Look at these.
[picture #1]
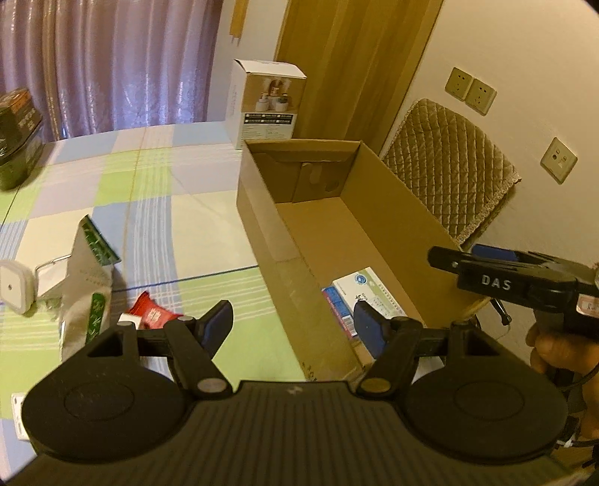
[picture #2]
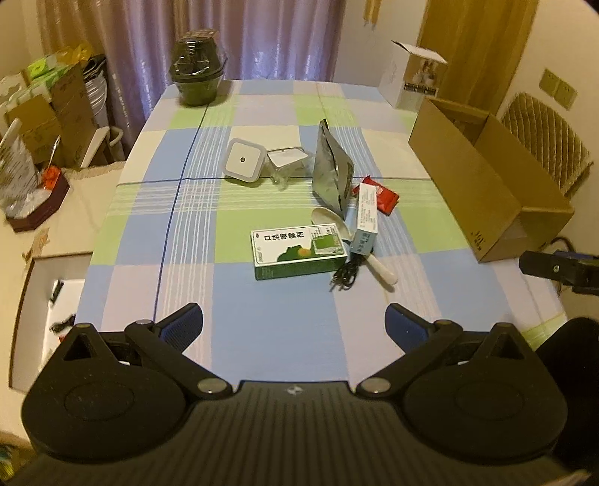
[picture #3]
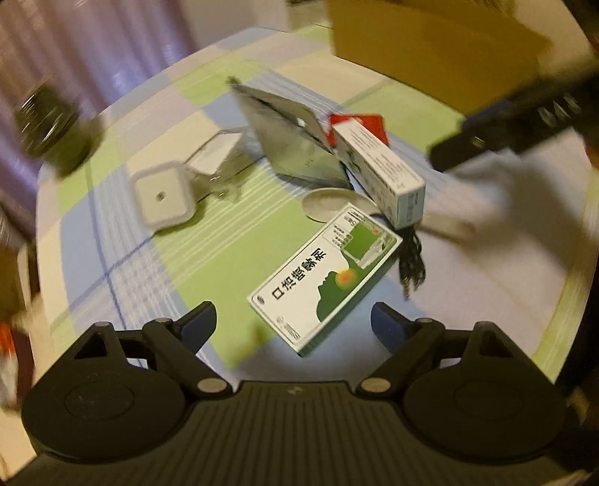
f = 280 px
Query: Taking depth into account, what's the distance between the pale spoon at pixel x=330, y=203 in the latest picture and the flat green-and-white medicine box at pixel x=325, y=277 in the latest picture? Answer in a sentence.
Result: The flat green-and-white medicine box at pixel x=325, y=277 in the latest picture lies at a distance from the pale spoon at pixel x=330, y=203 in the latest picture of about 8.2 centimetres.
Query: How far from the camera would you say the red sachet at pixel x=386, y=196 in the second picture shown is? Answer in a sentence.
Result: Looking through the camera, the red sachet at pixel x=386, y=196 in the second picture shown is about 44.2 centimetres away.
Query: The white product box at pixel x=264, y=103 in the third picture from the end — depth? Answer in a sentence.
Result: By my estimate, the white product box at pixel x=264, y=103 in the third picture from the end is 52.8 centimetres from the camera.
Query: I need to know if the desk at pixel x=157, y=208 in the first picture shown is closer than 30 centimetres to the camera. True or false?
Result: False
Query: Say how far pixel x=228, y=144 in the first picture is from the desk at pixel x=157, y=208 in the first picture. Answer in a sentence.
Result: In the real scene, pixel x=228, y=144 in the first picture and the desk at pixel x=157, y=208 in the first picture are separated by 25.4 centimetres, point to point.
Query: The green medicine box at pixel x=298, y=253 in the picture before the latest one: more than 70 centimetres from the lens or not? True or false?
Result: False
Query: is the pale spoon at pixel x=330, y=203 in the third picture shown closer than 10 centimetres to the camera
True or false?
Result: False
